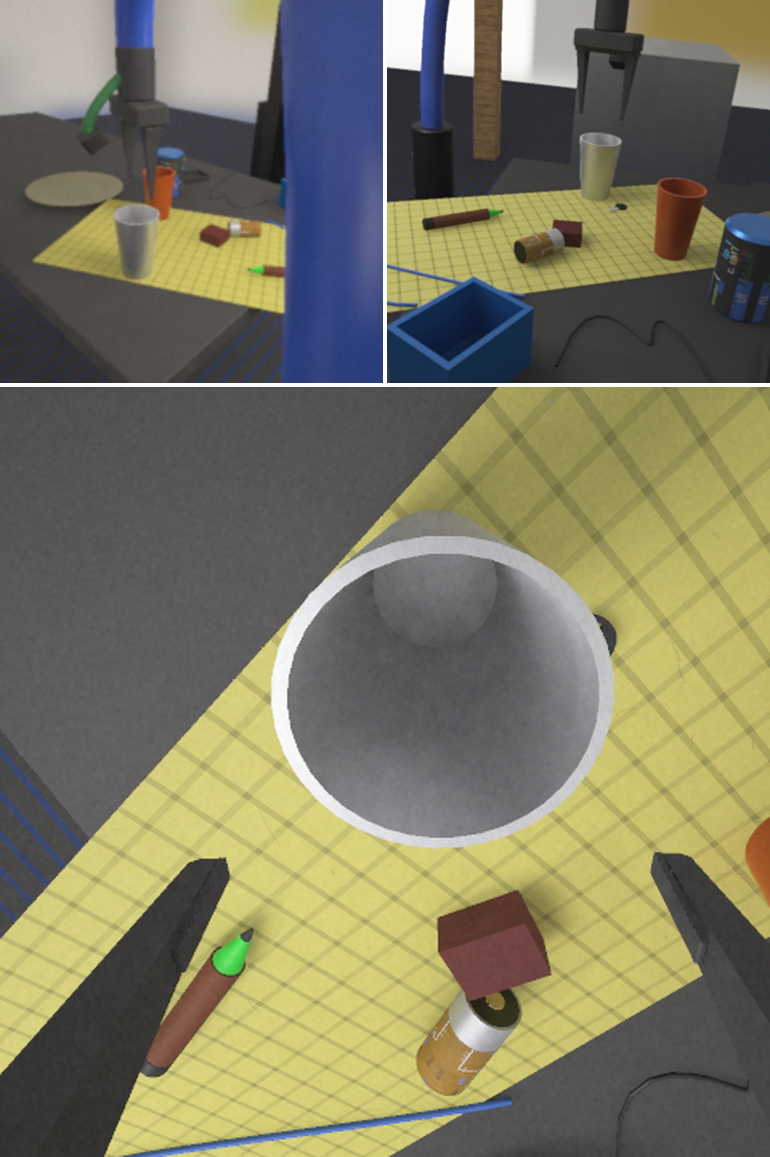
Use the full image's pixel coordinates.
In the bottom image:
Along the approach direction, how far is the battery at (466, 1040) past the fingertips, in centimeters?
12.2 centimeters
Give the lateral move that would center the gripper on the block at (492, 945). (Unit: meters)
right 0.023 meters
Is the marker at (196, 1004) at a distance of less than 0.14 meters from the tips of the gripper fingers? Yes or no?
no
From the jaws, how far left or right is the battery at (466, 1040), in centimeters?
right 1.0 centimeters
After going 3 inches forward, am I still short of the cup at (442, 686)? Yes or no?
yes
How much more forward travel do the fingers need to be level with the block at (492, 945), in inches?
5.0 inches
